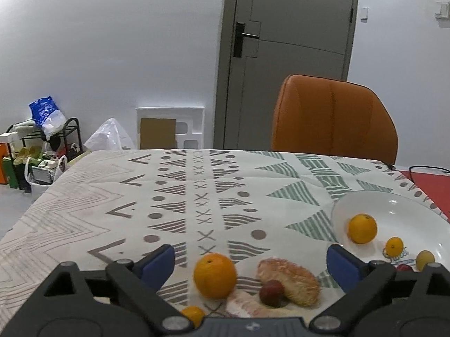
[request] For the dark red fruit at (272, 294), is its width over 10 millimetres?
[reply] yes
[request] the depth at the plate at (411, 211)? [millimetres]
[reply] 339 millimetres
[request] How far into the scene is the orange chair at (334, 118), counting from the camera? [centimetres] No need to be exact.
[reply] 81 centimetres
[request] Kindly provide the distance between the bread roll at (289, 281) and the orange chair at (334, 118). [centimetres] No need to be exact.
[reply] 70 centimetres
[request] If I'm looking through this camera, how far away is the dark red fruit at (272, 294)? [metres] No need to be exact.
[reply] 0.22 metres
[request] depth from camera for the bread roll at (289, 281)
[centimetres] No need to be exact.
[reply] 24 centimetres
